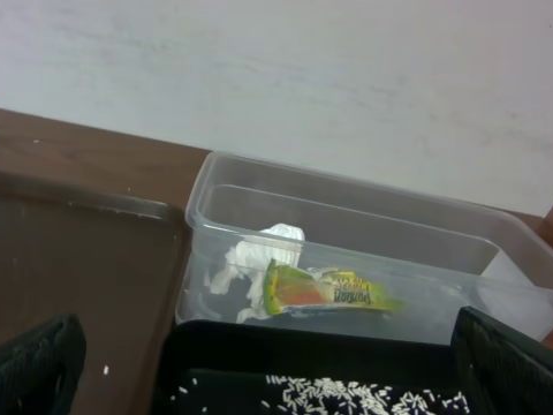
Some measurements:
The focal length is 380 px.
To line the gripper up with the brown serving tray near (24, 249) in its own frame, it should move 0.213 metres to the left and 0.103 metres down.
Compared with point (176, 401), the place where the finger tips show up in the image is higher.
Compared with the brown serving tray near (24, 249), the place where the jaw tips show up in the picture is lower.
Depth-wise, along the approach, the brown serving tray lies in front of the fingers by 0.213 metres.
